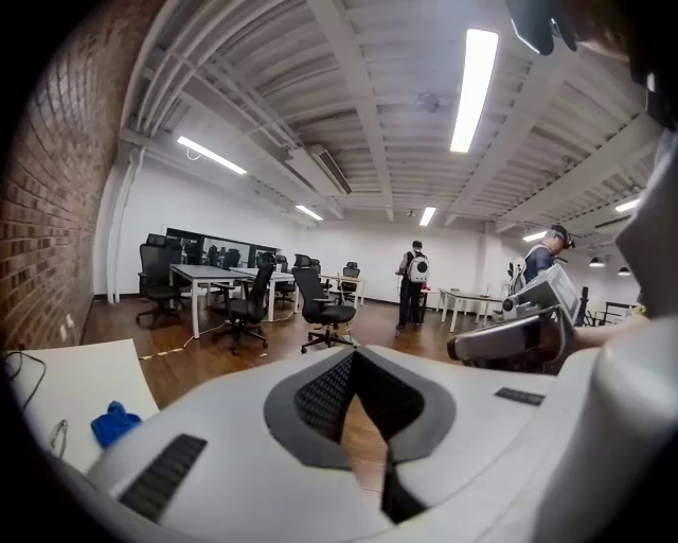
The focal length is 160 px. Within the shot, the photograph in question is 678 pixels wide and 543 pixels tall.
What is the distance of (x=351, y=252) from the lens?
16.195 feet

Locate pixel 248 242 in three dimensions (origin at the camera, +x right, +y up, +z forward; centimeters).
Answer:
(-280.4, 59.5, 383.4)

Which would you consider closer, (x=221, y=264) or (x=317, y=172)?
(x=317, y=172)

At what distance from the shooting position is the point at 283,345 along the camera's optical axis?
1.80m

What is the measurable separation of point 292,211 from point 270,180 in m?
1.47

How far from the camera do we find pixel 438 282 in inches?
166.78

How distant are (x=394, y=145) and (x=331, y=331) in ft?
9.67

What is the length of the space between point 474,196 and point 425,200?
123.1cm

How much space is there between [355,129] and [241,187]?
2.88 meters

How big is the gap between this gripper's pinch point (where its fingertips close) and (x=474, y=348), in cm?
9.9

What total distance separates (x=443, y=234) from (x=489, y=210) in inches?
58.30

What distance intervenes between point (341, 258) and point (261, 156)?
3.44 meters

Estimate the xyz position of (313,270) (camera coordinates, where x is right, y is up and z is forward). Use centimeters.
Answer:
(-55.2, -9.2, 219.1)

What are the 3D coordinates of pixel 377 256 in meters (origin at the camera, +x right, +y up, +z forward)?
(0.749, 0.248, 4.745)

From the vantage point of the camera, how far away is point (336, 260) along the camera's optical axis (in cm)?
499.1

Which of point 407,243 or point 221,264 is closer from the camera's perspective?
point 221,264

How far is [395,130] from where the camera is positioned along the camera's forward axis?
1.77m

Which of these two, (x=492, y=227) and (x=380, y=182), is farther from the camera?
(x=492, y=227)

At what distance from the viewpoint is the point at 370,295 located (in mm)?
4668

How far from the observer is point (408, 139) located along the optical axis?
1889mm

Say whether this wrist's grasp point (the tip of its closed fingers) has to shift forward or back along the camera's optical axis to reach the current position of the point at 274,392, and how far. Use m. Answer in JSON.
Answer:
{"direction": "back", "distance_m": 0.057}

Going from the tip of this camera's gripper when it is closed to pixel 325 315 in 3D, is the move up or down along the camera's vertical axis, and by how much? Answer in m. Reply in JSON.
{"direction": "down", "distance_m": 0.518}

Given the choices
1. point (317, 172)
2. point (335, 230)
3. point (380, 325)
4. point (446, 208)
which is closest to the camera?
point (317, 172)

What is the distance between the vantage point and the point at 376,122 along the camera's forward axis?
1520 mm

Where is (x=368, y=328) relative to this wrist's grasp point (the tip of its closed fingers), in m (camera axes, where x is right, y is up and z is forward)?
(0.270, -1.093, 2.633)

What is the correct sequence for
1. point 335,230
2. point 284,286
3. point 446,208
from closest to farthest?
point 284,286 < point 446,208 < point 335,230

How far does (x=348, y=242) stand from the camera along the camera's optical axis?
5.00m
